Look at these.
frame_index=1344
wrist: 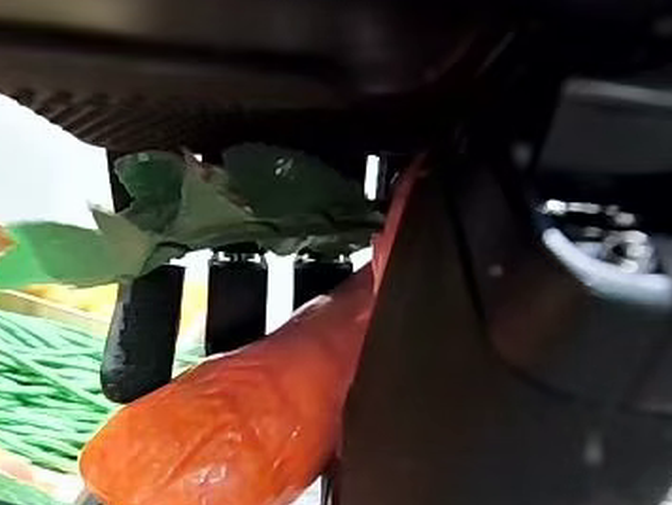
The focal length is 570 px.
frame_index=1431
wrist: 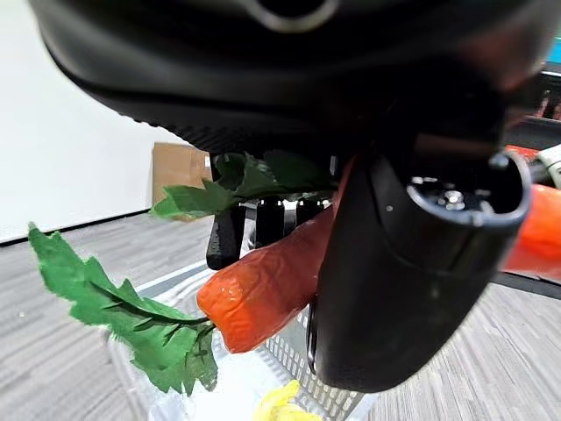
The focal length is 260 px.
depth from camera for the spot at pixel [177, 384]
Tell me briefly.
10.4 cm or so.
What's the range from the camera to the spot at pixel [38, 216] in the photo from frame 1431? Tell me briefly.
Maybe 161.5 cm.
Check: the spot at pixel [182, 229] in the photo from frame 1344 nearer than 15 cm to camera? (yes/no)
Yes
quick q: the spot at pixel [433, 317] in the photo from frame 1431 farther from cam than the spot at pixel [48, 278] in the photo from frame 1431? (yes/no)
No
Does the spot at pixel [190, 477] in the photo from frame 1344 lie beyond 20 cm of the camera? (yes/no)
No
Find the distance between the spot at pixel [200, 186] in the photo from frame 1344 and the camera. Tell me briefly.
Somewhere near 10.7 cm.
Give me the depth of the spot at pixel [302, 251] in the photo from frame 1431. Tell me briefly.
Roughly 9.8 cm.
